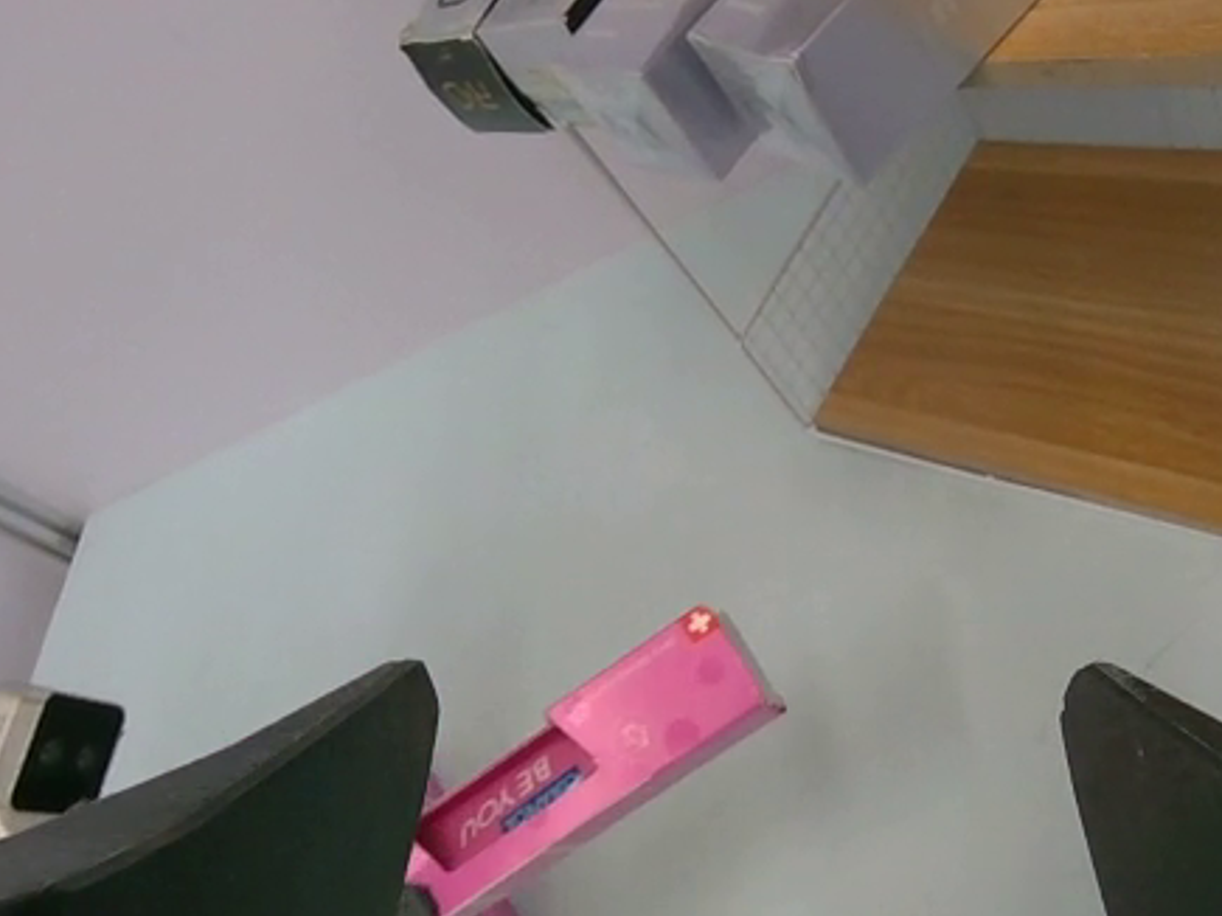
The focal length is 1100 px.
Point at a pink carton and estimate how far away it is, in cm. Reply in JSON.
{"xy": [689, 695], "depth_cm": 33.9}
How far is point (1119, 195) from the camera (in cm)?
52.8
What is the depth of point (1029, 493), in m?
0.491
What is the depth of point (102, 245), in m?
0.725
